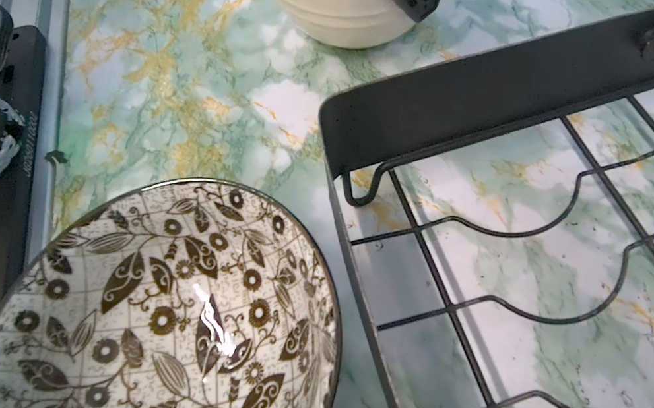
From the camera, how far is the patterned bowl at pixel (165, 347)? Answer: Its depth is about 0.194 meters.
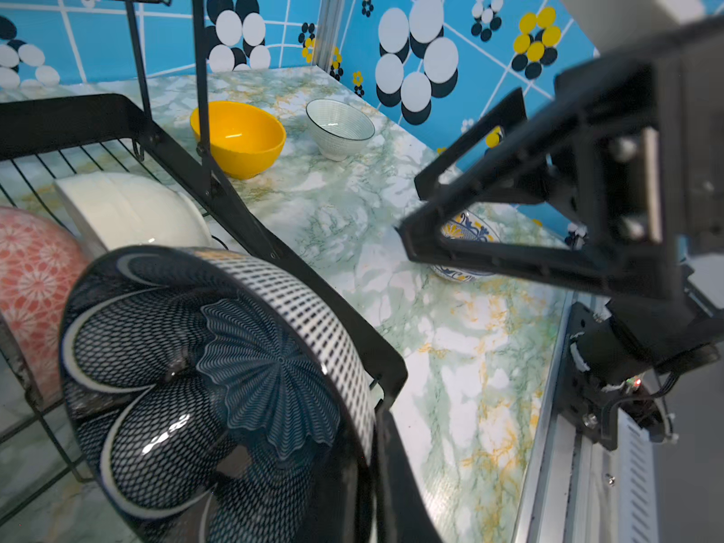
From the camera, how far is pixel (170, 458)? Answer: Its depth is about 0.124 meters.
